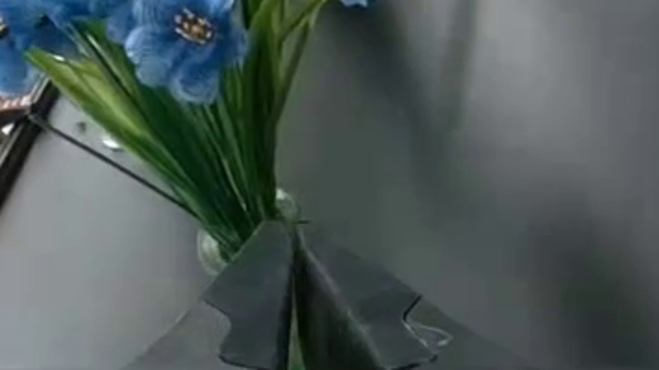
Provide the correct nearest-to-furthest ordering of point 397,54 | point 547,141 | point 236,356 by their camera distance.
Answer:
1. point 236,356
2. point 547,141
3. point 397,54

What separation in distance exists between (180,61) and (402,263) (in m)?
0.26

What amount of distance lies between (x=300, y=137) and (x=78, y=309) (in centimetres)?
22.3

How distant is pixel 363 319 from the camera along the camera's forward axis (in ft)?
0.23

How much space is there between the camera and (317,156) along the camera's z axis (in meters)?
0.47

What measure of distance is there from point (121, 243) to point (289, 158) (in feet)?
0.52

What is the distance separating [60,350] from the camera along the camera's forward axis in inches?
17.01

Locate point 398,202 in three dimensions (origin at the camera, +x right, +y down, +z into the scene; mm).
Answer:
(44, 11, 415)

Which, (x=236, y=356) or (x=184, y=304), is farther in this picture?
(x=184, y=304)

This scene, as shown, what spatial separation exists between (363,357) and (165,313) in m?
0.38

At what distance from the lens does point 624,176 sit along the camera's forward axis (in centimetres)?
37.3

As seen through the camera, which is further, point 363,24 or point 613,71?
point 363,24

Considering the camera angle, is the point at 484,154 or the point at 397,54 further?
the point at 397,54

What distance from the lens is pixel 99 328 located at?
43.3 cm

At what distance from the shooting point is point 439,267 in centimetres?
37.4

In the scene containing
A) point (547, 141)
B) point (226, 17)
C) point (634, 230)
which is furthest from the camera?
point (547, 141)

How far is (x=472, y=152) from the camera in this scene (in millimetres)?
421

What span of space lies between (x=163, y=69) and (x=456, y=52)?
38.4cm

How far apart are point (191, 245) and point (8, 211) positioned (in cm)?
25.2

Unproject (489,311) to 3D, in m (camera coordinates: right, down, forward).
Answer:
(0.084, 0.068, 0.346)

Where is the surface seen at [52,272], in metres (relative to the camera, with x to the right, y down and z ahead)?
(-0.237, 0.076, 0.490)

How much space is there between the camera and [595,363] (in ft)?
1.03

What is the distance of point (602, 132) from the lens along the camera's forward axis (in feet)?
1.30
